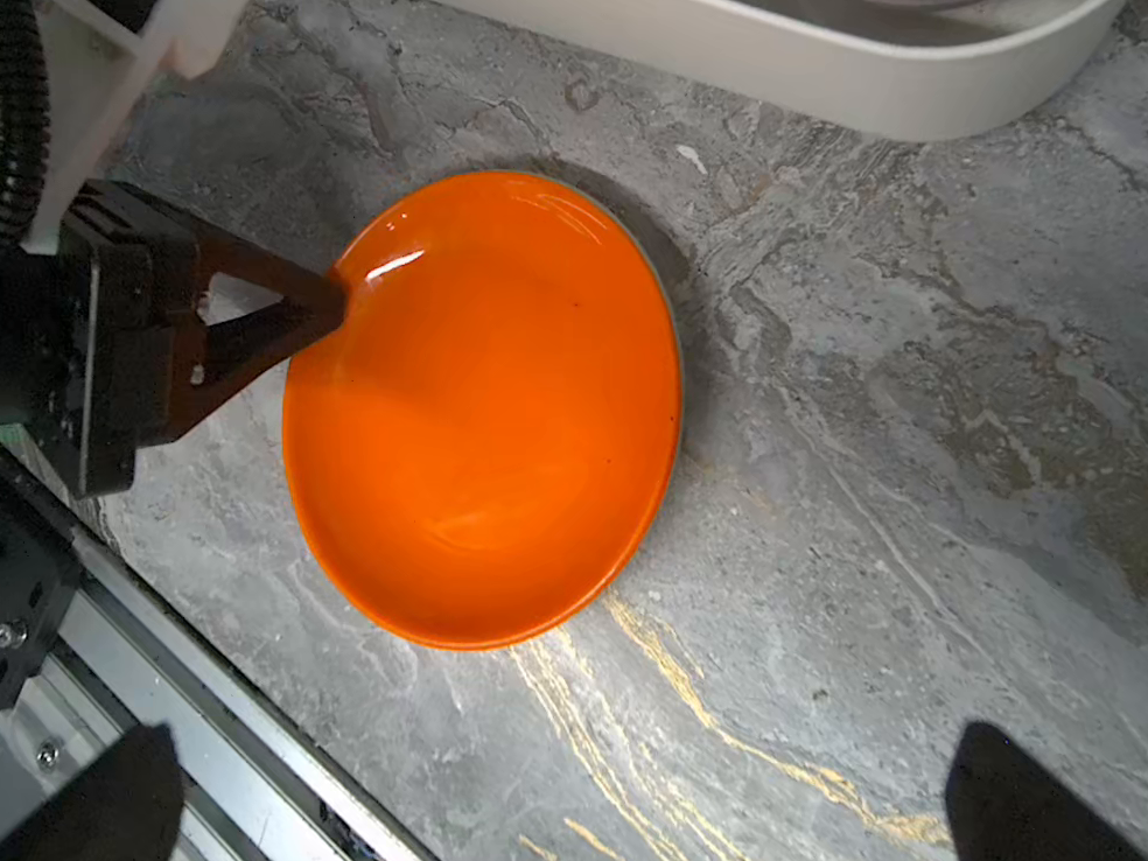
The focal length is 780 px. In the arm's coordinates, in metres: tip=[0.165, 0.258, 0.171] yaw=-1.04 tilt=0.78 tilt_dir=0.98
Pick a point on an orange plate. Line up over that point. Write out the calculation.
Orange plate: pixel (480, 418)
Where the gripper would land: (761, 609)
Gap right in the picture ≈ -0.097 m
Gap up in the picture ≈ 0.059 m
Picture right, in the arm's axes = (cos(yaw), sin(yaw)) = (cos(-1.04), sin(-1.04)) = (0.506, -0.862)
Picture up, in the arm's axes = (-sin(yaw), cos(yaw)) = (0.862, 0.506)
Move = gap right · picture right + gap up · picture up = -0.097 · (0.506, -0.862) + 0.059 · (0.862, 0.506) = (0.002, 0.113) m
Goal = tip + move = (0.165, 0.258) + (0.002, 0.113) = (0.167, 0.371) m
Length of the move = √(0.002² + 0.113²) = 0.113 m
Lined up before moving (within 0.02 m)? 0.113 ≥ 0.02, so no
